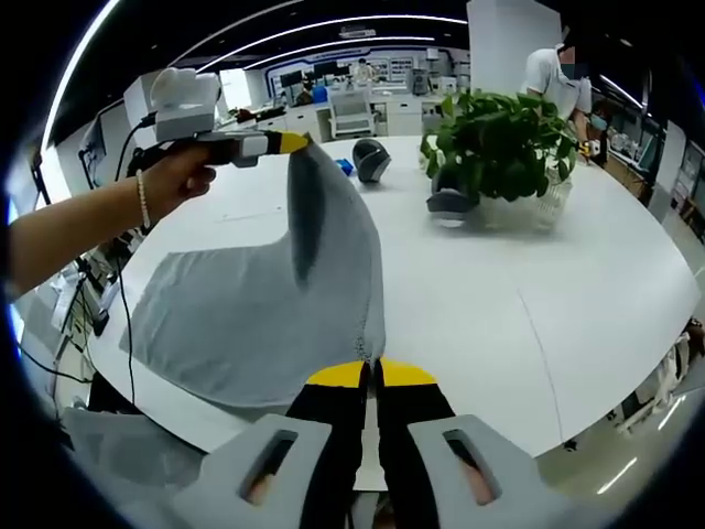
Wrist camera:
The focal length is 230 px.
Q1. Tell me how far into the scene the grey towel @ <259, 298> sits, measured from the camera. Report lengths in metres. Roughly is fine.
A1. About 0.38 metres

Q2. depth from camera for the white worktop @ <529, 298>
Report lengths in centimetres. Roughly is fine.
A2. About 32 centimetres

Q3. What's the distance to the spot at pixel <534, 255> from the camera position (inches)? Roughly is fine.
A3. About 15 inches

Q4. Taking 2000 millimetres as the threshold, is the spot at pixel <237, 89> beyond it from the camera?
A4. Yep

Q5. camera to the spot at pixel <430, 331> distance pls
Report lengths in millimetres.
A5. About 313 millimetres

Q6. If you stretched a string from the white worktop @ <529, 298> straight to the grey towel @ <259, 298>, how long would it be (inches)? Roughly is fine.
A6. About 19 inches

